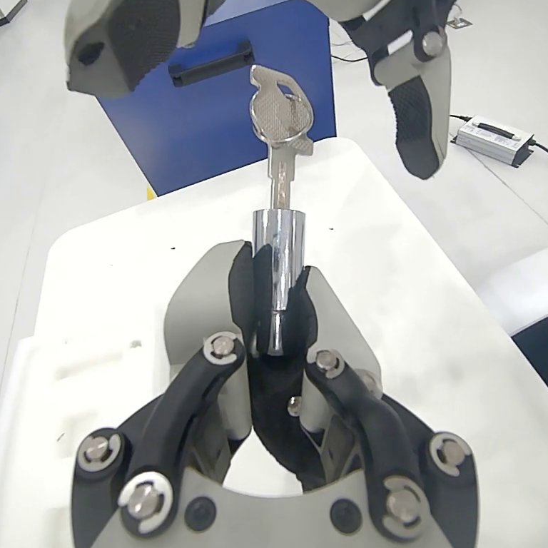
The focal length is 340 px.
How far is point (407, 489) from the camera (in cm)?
6.2
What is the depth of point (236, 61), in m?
0.548
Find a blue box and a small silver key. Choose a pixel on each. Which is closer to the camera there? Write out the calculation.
Blue box: at (192, 133), depth: about 64.0 cm
Small silver key: at (281, 118), depth: about 12.7 cm
Comparison: 12.7 < 64.0
Closer: small silver key
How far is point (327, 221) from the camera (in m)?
0.524
